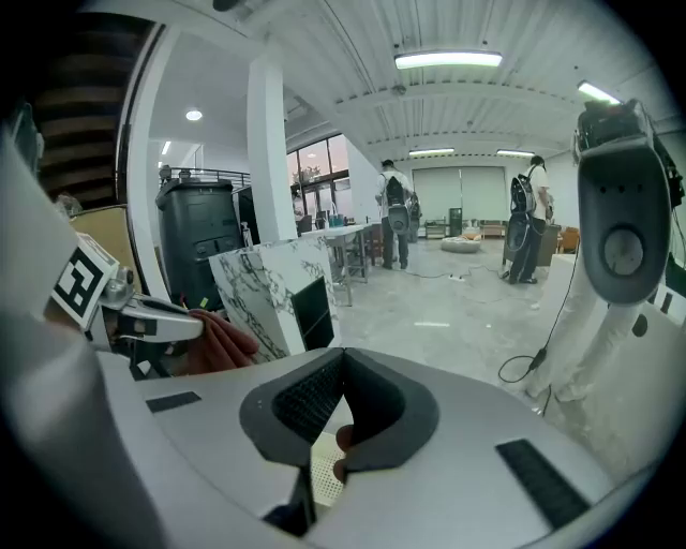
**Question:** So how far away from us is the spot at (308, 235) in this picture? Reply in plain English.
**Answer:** In this image, the depth of the spot at (308, 235) is roughly 166.8cm.

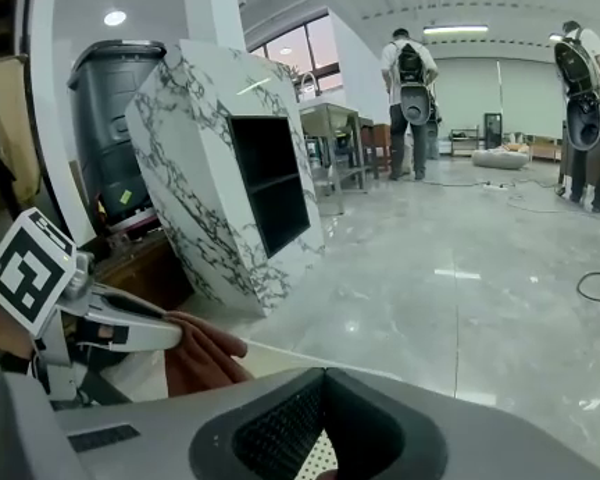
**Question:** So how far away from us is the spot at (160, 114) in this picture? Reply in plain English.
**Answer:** In this image, the depth of the spot at (160, 114) is roughly 50.9cm.

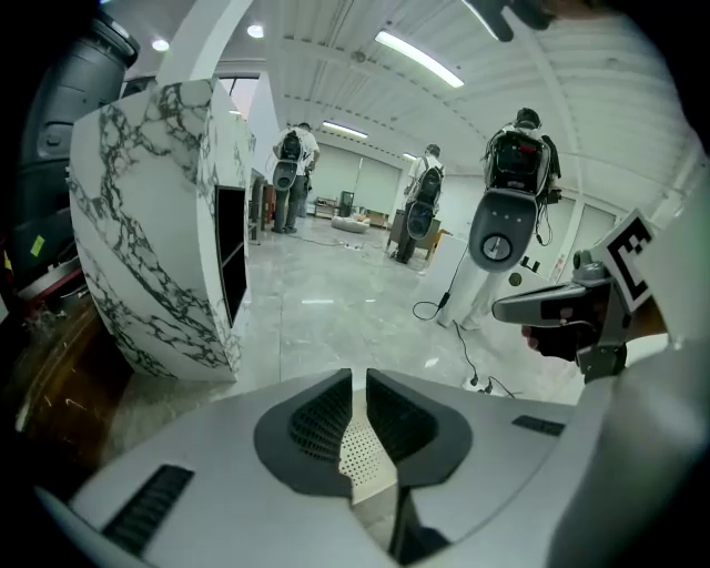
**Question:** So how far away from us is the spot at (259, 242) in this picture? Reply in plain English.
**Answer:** In this image, the depth of the spot at (259, 242) is roughly 182.8cm.

